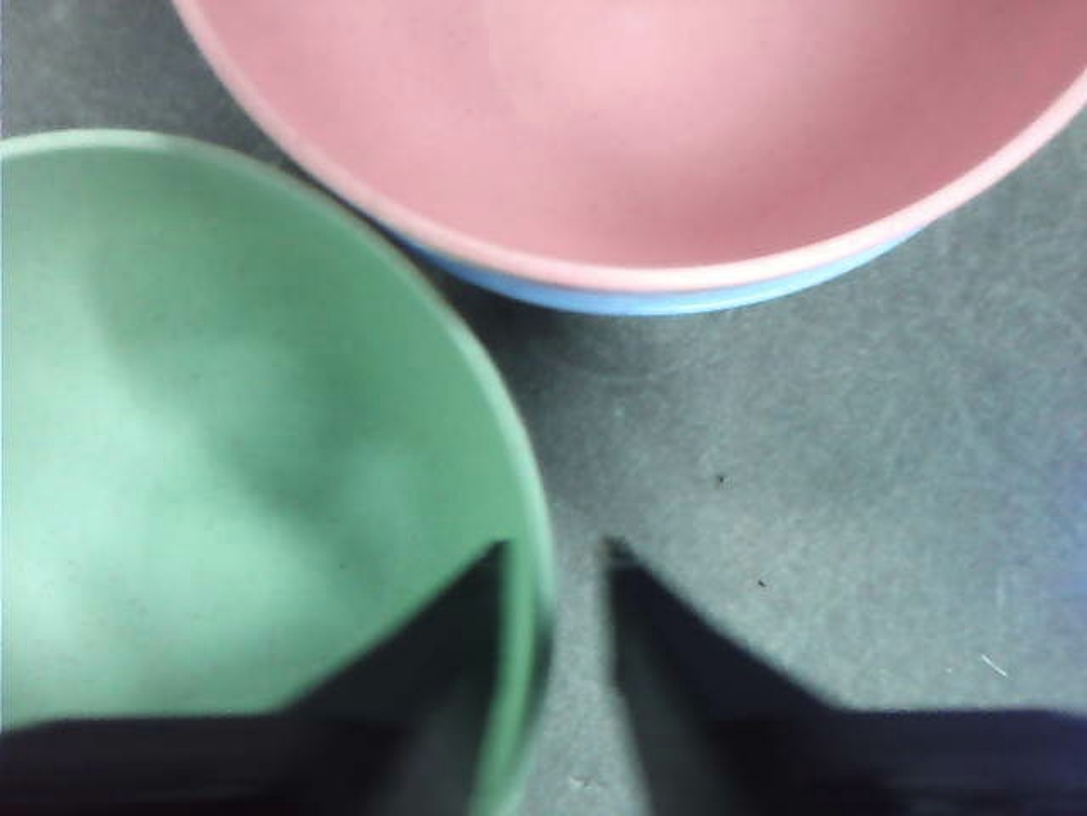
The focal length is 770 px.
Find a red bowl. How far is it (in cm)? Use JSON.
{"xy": [646, 121], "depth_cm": 18.6}
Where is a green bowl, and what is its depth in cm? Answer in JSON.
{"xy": [223, 459], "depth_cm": 19.7}
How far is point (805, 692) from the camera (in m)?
0.083
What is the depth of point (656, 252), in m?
0.152
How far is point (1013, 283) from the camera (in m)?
0.196
